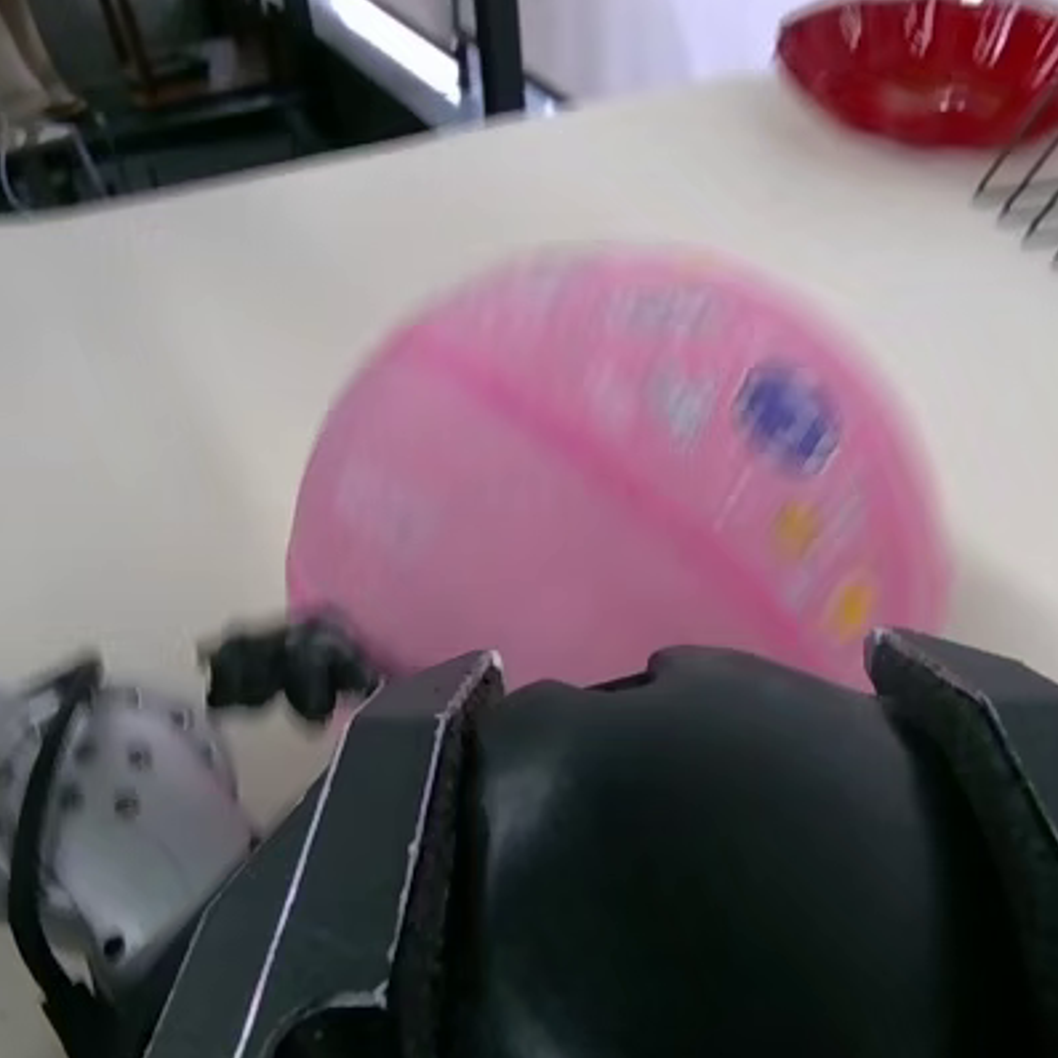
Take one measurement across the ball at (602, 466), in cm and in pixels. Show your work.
Actual size ~ 15.6 cm
Opposite edges: (311, 464), (924, 469)
Apparent size = sqrt((924 - 311)**2 + (469 - 464)**2) = 613 px
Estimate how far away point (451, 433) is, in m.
0.239
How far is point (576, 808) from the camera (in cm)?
7.0
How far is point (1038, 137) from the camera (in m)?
0.671
